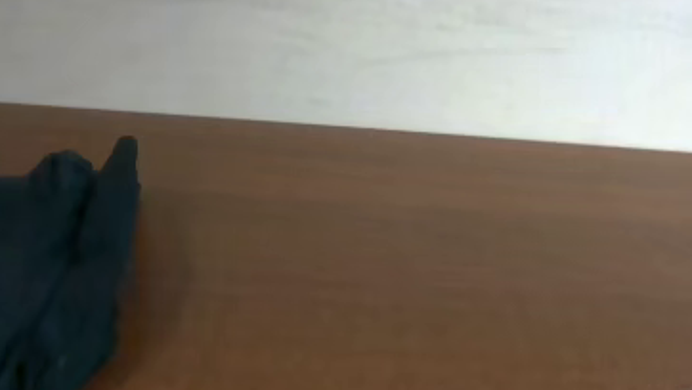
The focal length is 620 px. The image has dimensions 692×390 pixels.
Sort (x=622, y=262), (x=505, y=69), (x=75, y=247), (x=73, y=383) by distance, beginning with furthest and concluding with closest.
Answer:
(x=505, y=69) → (x=622, y=262) → (x=75, y=247) → (x=73, y=383)

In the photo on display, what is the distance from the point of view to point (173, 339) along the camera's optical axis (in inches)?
13.97

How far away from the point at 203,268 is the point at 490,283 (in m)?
0.192

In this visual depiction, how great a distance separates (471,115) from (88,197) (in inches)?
14.68

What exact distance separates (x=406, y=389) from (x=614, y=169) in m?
0.365

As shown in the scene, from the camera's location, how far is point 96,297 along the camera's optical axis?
331 mm

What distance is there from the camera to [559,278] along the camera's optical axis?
1.394 feet

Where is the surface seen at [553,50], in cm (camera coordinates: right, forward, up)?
(20.1, 59.4, 14.0)

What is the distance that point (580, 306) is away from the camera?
39.8 centimetres

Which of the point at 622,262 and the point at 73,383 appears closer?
the point at 73,383

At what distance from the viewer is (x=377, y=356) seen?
0.349 m

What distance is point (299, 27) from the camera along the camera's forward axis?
60.0 cm

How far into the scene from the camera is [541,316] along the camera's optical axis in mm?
386

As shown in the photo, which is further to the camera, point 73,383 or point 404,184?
point 404,184

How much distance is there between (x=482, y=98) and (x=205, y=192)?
290 mm

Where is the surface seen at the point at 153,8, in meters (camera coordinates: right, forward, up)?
(-0.181, 0.600, 0.176)

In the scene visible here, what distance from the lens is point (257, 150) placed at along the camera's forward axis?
0.578 metres

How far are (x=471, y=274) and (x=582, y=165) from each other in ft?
0.770

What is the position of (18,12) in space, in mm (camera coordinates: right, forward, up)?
(-313, 611, 175)

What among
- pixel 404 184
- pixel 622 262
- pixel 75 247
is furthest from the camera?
pixel 404 184

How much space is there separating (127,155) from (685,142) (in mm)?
538

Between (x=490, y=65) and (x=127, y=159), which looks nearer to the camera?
(x=127, y=159)

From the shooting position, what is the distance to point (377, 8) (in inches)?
23.13
